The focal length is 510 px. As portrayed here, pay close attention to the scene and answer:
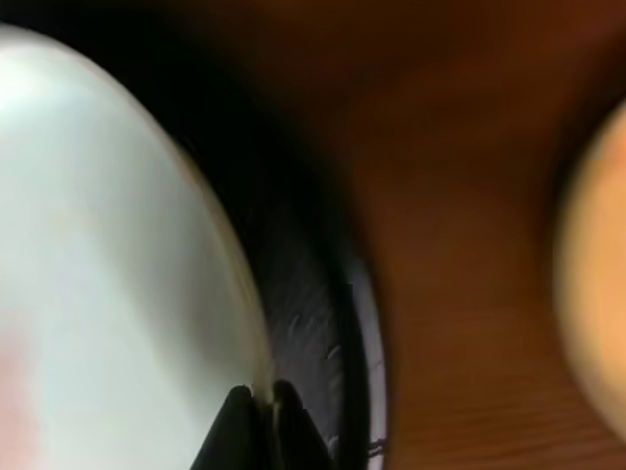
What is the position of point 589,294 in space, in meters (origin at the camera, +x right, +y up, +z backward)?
(0.108, -0.024, -0.215)

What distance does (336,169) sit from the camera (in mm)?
195

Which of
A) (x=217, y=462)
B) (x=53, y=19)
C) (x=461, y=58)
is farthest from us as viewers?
(x=461, y=58)

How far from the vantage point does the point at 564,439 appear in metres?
0.222

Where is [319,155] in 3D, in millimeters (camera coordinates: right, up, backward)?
(2, 30, -193)

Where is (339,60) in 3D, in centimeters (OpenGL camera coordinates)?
(0.9, 6.5, -19.2)

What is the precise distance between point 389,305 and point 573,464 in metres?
0.106

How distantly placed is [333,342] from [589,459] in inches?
4.78

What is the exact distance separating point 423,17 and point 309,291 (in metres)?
0.111

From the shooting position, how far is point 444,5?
0.197 metres

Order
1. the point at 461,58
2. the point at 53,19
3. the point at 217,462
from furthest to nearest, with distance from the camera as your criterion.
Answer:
1. the point at 461,58
2. the point at 53,19
3. the point at 217,462

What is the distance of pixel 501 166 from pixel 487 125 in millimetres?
17

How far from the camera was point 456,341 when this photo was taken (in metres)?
0.209

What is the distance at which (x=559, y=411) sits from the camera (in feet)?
0.723

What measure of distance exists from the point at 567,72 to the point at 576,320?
98 millimetres

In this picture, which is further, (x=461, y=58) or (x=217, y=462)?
(x=461, y=58)

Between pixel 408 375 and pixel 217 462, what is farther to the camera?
pixel 408 375

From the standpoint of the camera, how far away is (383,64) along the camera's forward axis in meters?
0.194

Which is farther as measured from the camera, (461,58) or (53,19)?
(461,58)

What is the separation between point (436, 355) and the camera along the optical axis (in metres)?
0.208

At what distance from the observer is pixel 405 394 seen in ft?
0.683

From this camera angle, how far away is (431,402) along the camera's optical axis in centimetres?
21.0

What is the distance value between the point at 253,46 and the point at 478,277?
12.4cm
